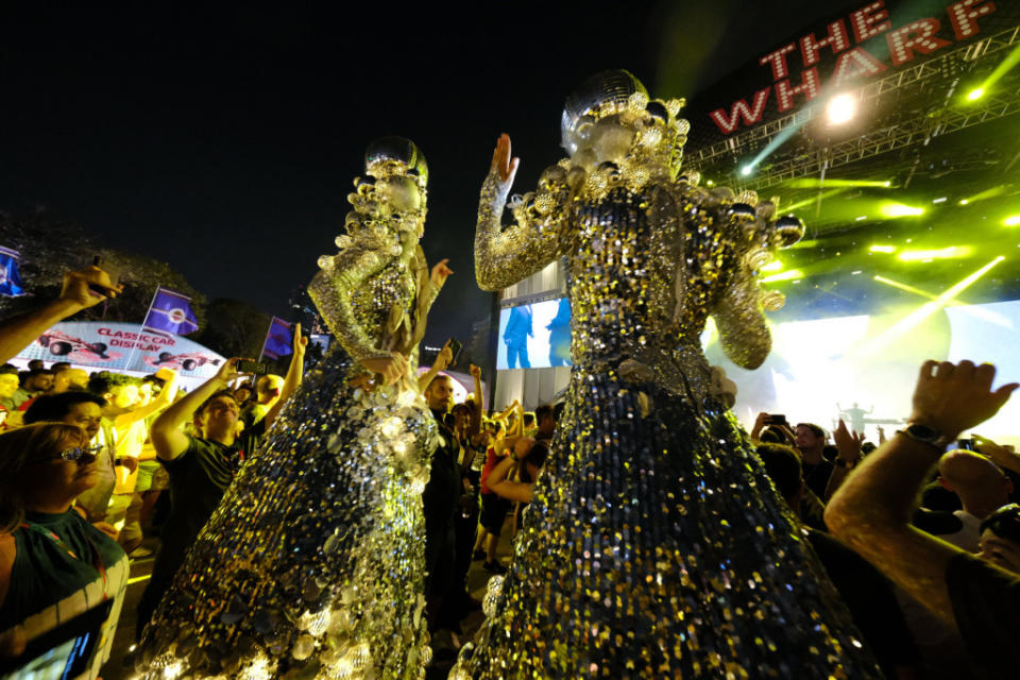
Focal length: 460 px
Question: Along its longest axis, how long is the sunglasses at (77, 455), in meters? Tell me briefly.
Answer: Roughly 0.154m at its longest.

